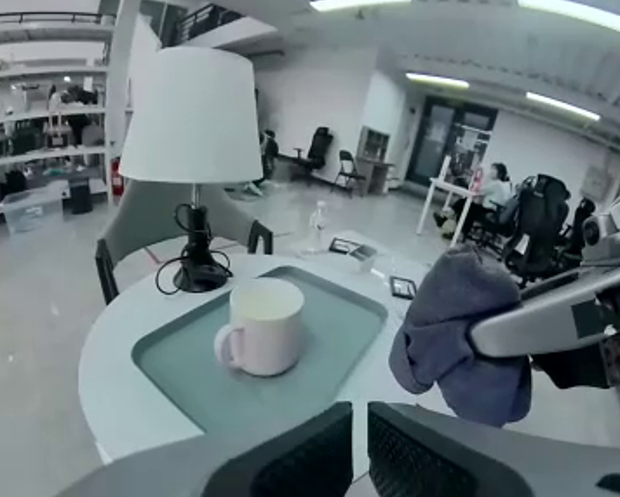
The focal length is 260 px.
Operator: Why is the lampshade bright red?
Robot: It isn't, the shade is white.
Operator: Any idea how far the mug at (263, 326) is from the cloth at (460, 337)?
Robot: 19.3 cm
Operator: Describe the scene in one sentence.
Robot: A round white table holding a lamp and a mug on a tray sits in a workshop-like office, with a gripper arm holding a dark cloth at the right and people seated in the background.
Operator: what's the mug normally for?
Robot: drinking hot drinks
